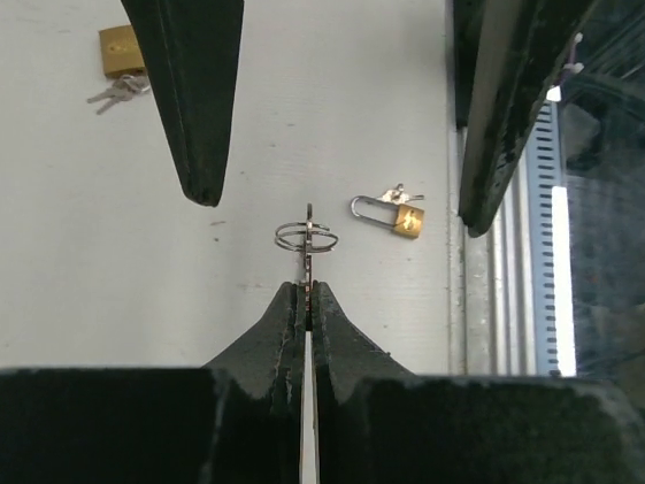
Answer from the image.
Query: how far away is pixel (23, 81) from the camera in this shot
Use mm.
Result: Close to 445 mm.
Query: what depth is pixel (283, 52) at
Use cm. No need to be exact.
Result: Roughly 48 cm from the viewpoint.
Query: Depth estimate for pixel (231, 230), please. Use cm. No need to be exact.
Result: It's 44 cm away.
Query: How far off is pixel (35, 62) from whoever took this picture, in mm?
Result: Maybe 450 mm.
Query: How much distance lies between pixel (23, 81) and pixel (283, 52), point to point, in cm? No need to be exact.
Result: ~27 cm
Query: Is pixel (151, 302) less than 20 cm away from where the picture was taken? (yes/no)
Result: No.
